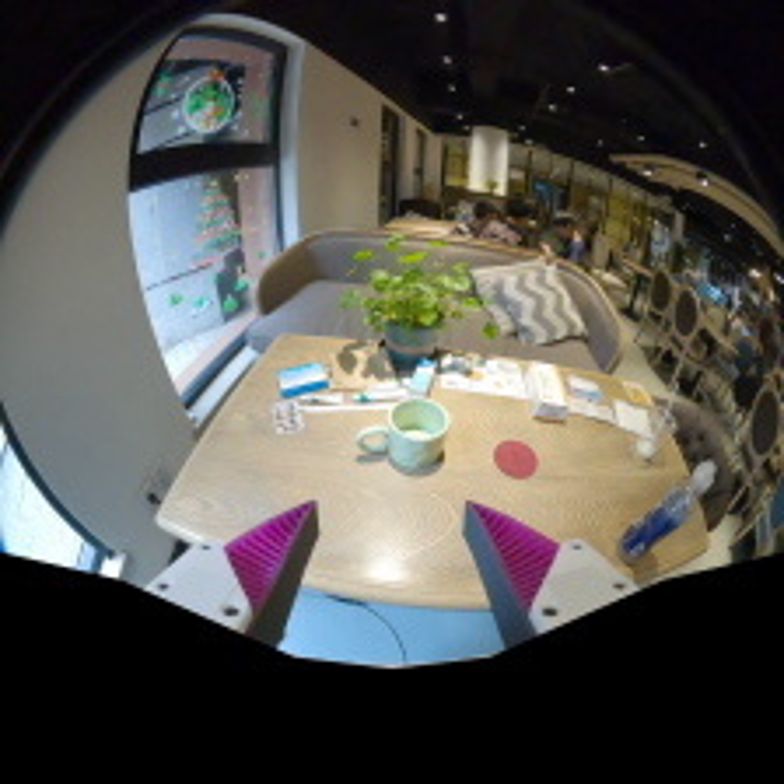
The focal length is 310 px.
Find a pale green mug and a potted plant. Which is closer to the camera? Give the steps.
Pale green mug: pixel (421, 428), depth ≈ 57.2 cm
Potted plant: pixel (411, 302), depth ≈ 63.1 cm
Comparison: 57.2 < 63.1
Answer: pale green mug
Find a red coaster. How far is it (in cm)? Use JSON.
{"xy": [519, 460], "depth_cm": 53.5}
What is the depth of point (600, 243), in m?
2.968
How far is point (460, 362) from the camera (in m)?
0.778
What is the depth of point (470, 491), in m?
0.484
